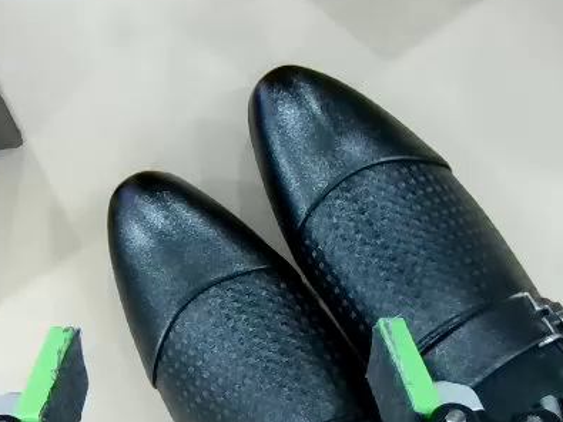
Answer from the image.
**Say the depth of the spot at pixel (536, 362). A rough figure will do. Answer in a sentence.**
Its depth is about 6 in.

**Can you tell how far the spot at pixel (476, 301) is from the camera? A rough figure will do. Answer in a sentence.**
The depth is 7 in.

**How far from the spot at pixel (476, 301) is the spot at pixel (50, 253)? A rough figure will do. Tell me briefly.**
About 8 in apart.

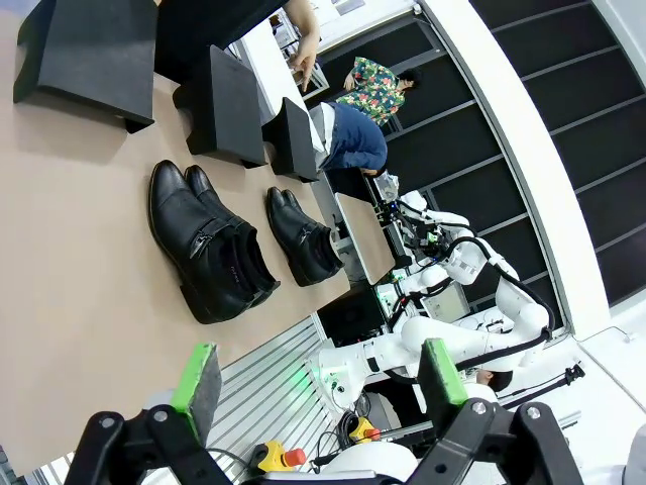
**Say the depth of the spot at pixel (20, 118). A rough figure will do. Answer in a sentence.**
Its depth is about 13 in.

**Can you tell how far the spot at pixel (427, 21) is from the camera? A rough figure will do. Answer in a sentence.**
The depth is 181 in.

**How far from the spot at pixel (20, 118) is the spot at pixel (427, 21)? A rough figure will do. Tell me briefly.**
About 224 in apart.

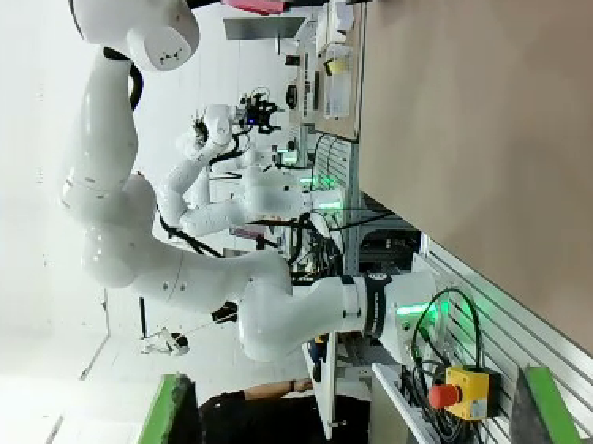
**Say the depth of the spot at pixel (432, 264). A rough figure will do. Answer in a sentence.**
Its depth is about 45 in.

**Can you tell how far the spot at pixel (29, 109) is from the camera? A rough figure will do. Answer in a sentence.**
The depth is 165 in.

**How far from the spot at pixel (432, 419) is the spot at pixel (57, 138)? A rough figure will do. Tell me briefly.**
About 159 in apart.

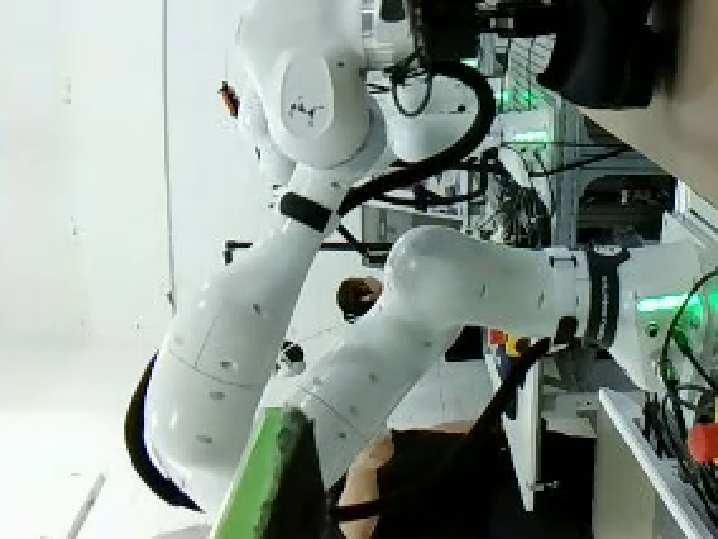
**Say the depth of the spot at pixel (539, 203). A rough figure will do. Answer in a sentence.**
Its depth is about 90 in.

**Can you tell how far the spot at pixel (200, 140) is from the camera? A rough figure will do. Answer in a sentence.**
The depth is 181 in.

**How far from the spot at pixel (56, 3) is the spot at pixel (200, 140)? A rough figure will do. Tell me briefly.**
About 40 in apart.

